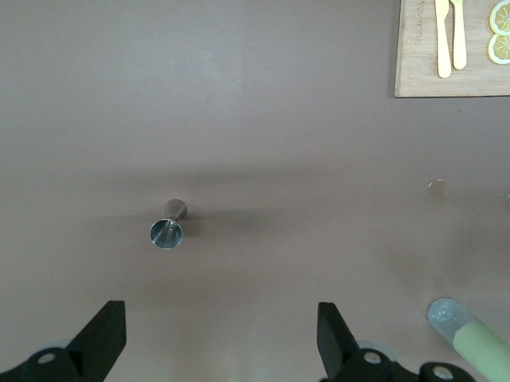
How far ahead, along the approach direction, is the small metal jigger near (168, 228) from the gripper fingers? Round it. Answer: Approx. 34 cm.
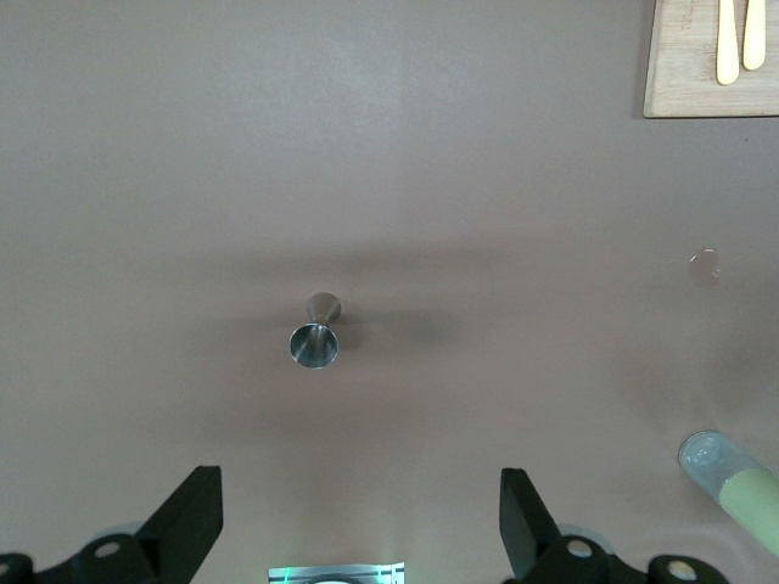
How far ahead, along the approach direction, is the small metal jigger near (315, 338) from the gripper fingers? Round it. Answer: Approx. 30 cm.
